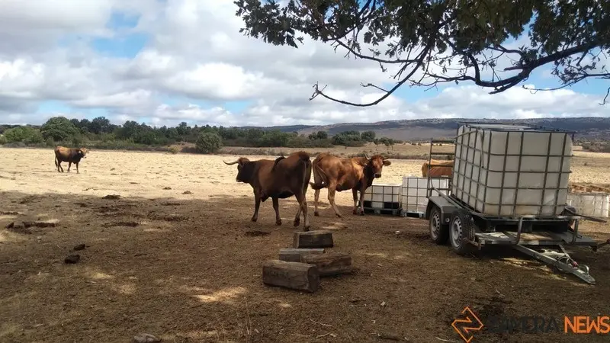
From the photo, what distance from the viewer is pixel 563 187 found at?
666 centimetres

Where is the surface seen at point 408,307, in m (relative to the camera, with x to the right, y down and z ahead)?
(1.19, 1.56, 4.90)

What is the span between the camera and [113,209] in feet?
36.8

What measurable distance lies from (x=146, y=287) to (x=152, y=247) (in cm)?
213

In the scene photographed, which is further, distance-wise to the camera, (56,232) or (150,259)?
(56,232)

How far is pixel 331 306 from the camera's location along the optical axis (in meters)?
4.82

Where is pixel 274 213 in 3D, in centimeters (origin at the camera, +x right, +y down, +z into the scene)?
(-86, 118, 1193)

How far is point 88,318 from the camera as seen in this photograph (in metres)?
4.57

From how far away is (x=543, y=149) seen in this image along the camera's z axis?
21.5 feet

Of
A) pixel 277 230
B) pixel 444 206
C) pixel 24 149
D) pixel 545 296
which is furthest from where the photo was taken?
pixel 24 149

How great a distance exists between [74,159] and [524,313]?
896 inches

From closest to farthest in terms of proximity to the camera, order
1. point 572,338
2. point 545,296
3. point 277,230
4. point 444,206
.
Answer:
point 572,338
point 545,296
point 444,206
point 277,230

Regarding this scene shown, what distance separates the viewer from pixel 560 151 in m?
6.54

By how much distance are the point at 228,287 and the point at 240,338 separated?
1.40 m

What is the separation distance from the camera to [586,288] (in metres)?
5.56

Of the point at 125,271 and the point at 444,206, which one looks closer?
the point at 125,271

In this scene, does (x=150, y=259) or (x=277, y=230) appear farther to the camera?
(x=277, y=230)

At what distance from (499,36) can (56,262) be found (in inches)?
291

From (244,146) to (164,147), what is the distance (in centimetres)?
1062

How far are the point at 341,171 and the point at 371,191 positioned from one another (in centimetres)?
124

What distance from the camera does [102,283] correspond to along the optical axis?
5605 mm

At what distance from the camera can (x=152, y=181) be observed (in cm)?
1936

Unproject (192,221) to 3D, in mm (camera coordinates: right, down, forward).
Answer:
(-2630, 1168, 9992)
